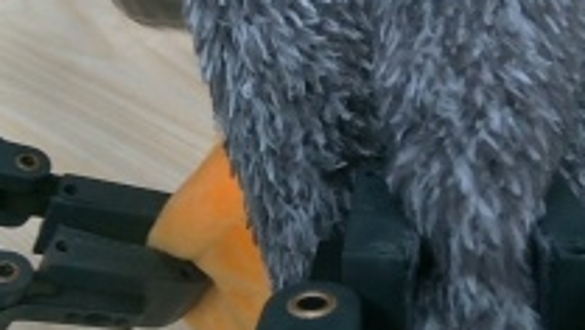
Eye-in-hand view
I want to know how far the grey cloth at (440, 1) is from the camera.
around 8.3 centimeters
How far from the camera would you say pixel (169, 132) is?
around 28.2 centimeters
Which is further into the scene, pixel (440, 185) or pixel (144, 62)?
pixel (144, 62)
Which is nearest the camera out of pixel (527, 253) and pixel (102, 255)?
pixel (527, 253)
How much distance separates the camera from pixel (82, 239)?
around 14.6 centimeters
